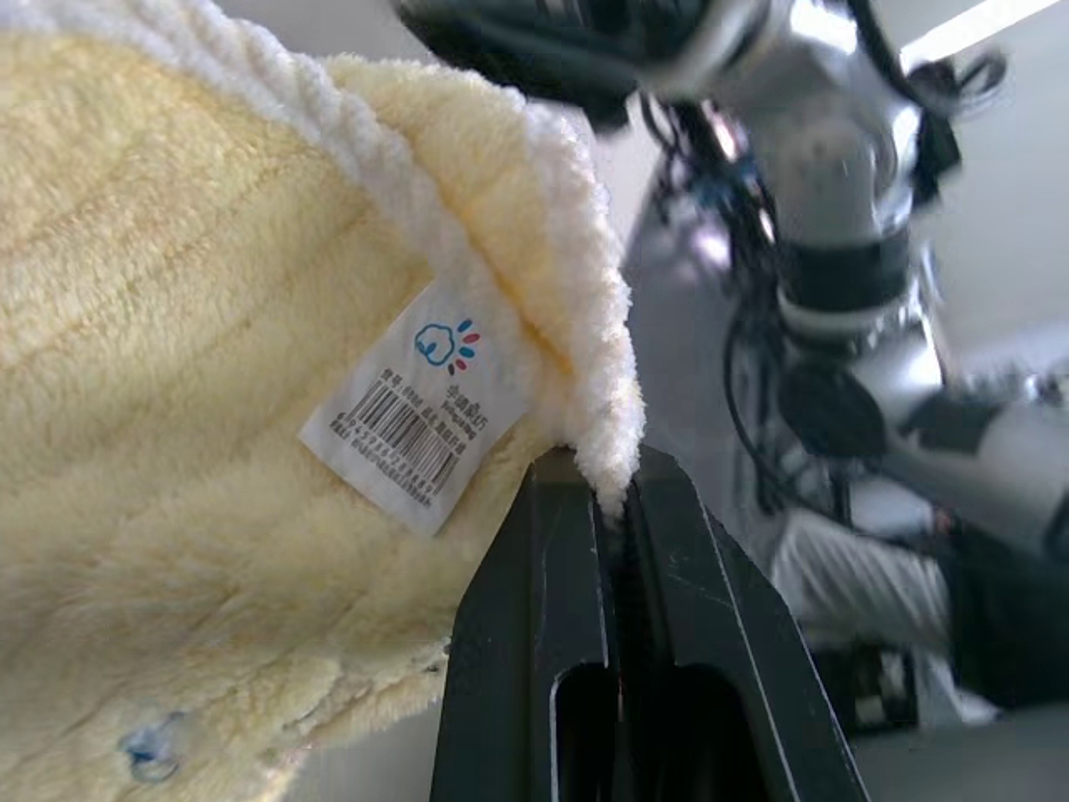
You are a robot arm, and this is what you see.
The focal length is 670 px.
> Check whether the small care label near (x=410, y=426) measures more than 0.6 inches from side to side.
Yes.
